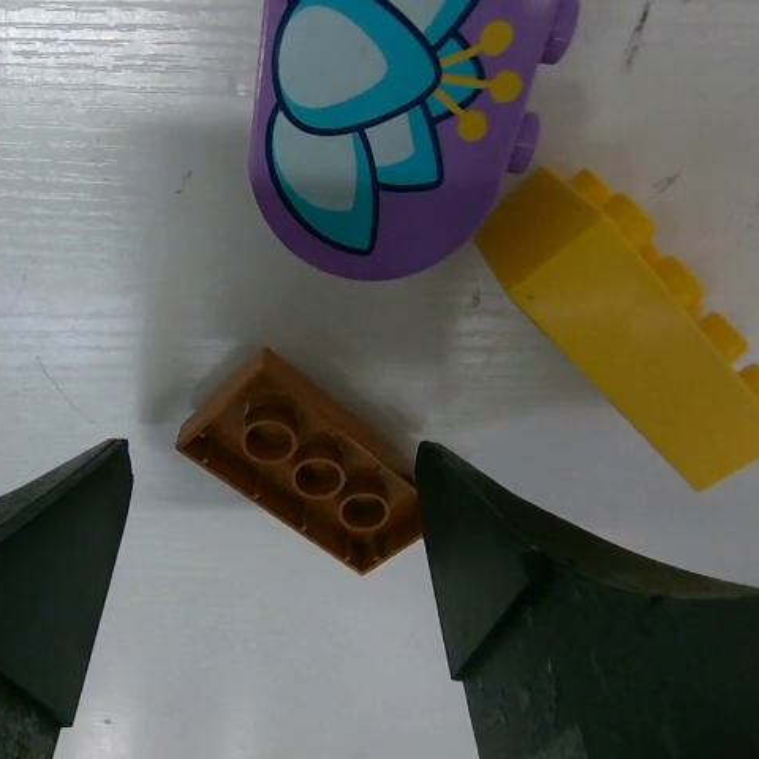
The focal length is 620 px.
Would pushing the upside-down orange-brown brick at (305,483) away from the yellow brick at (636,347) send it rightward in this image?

No.

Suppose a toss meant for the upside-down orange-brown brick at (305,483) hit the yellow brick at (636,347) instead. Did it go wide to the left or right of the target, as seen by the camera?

Right.

